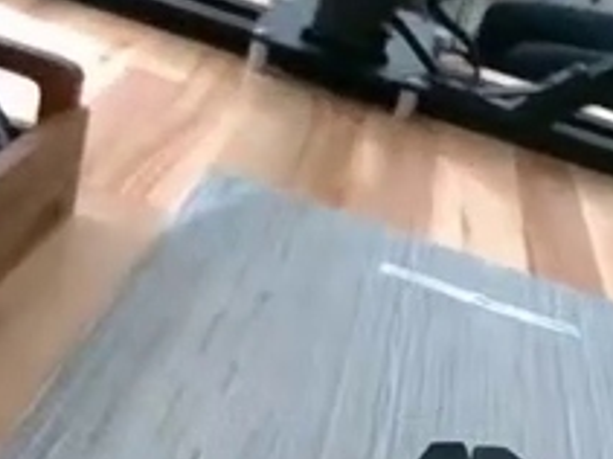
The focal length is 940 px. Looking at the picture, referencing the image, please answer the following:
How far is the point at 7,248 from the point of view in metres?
0.368

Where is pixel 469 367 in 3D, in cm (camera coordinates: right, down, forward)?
(7.0, 5.9, 39.6)

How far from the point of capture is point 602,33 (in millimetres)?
2083

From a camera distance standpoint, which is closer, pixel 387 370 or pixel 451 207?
pixel 387 370

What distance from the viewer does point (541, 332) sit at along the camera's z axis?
17.45 inches

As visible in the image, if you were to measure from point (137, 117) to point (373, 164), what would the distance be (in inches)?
5.49

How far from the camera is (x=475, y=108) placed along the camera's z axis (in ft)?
2.246

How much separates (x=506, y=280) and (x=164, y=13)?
1.137 feet

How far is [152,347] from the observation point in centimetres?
35.3

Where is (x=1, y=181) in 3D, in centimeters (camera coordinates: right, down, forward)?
(-10.5, -1.6, 34.3)

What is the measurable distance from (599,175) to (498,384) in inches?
13.35

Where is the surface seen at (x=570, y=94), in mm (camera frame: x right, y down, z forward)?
(190, -96, 670)

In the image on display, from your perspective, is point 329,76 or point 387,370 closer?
point 387,370

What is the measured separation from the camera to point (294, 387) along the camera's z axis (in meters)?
0.352

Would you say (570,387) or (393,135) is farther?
(393,135)

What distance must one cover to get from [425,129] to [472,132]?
0.043 metres

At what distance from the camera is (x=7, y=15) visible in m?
0.634

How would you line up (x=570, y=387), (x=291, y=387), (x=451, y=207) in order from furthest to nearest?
1. (x=451, y=207)
2. (x=570, y=387)
3. (x=291, y=387)

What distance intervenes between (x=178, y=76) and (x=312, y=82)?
0.109 metres

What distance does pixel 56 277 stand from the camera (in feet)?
1.244

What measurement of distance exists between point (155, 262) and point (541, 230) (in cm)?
25.5

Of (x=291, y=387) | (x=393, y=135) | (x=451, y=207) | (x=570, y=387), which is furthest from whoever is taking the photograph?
(x=393, y=135)

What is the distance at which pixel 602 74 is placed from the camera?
658 mm
